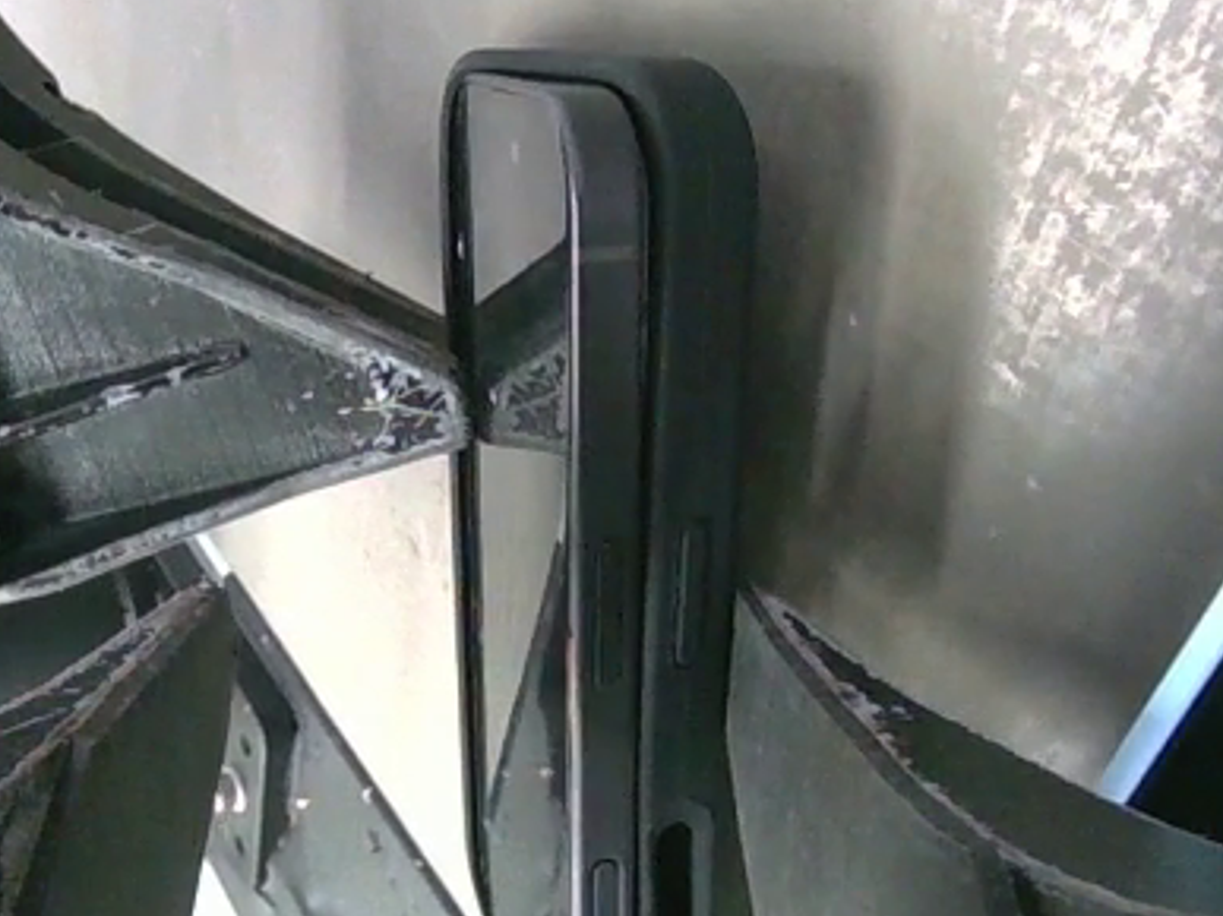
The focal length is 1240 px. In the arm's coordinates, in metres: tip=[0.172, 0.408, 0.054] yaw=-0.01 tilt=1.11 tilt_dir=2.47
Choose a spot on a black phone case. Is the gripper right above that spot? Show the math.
Black phone case: at (693, 137)
Spot straight below the gripper: (539, 598)
Gap right in the image ≈ 0.015 m
Gap up in the image ≈ 0.056 m
Image right, in the arm's axes = (cos(yaw), sin(yaw)) = (cos(-0.01), sin(-0.01)) = (1.000, -0.010)
Image up, in the arm's axes = (-sin(yaw), cos(yaw)) = (0.010, 1.000)
Move = gap right × image right + gap up × image up = 0.015 × (1.000, -0.010) + 0.056 × (0.010, 1.000) = (0.016, 0.056) m
Target = tip + move = (0.172, 0.408) + (0.016, 0.056) = (0.188, 0.464) m
Length of the move = √(0.016² + 0.056²) = 0.058 m
Lined up (within 0.02 m)? 0.058 ≥ 0.02, so no
